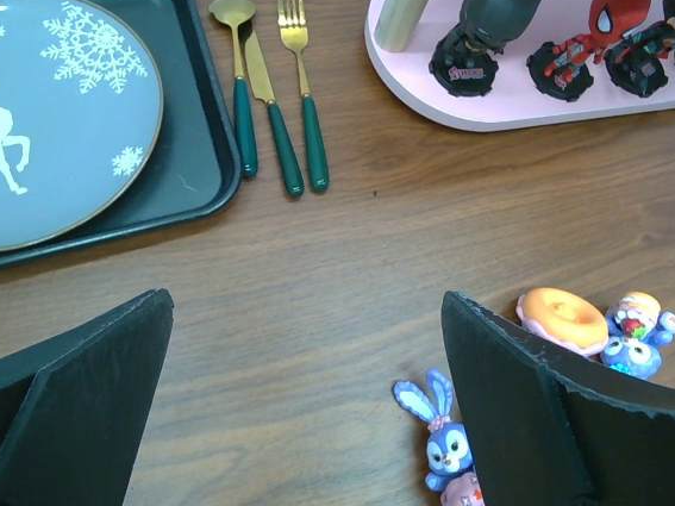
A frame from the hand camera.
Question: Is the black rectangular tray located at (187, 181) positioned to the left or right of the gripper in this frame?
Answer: left

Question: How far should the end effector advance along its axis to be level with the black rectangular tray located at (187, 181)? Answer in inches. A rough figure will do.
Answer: 7 inches

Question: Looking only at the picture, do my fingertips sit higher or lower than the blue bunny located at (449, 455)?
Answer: higher

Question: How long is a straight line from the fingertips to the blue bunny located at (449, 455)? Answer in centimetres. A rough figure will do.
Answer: 19 centimetres

